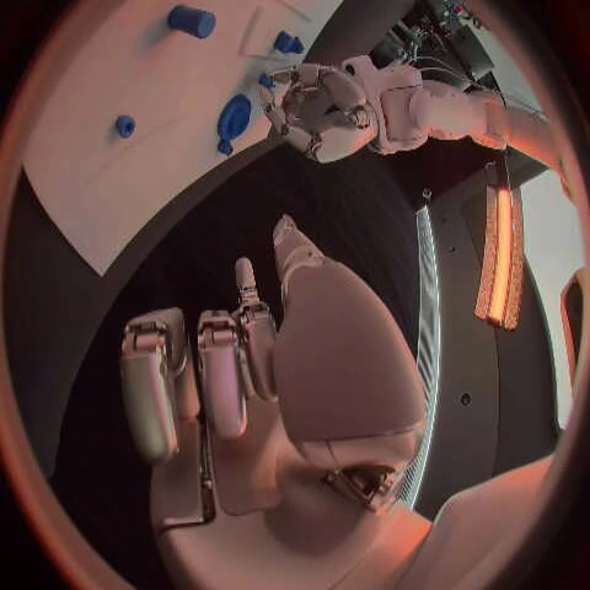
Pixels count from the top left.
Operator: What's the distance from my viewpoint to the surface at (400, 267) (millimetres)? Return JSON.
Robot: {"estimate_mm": 1402}
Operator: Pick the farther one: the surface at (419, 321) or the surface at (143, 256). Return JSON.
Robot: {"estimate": "surface at (419, 321)"}
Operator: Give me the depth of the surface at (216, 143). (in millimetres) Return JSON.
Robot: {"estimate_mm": 204}
